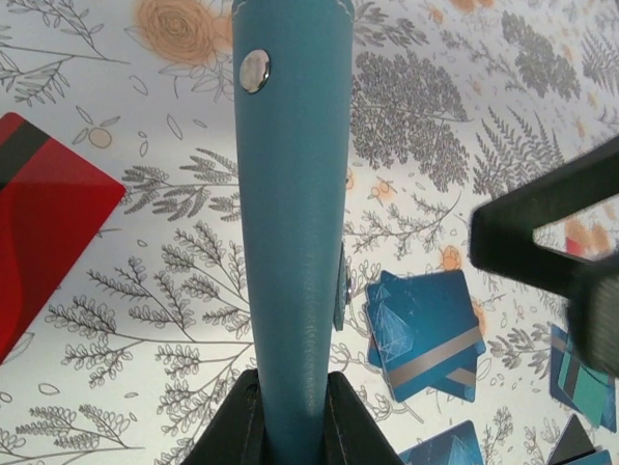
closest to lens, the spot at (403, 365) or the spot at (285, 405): the spot at (285, 405)
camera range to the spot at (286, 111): 7 centimeters
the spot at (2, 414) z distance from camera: 14 centimeters
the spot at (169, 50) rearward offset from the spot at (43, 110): 4 centimeters
